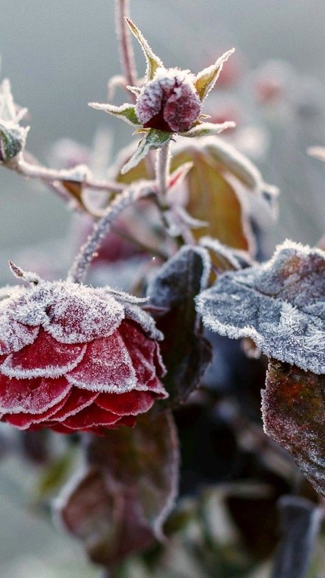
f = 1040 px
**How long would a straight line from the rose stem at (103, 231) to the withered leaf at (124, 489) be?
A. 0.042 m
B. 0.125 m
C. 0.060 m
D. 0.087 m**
B

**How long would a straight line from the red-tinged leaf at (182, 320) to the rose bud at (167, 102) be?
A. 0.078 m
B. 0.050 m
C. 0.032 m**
A

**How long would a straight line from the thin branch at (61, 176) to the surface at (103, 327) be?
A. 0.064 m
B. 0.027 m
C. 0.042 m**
A

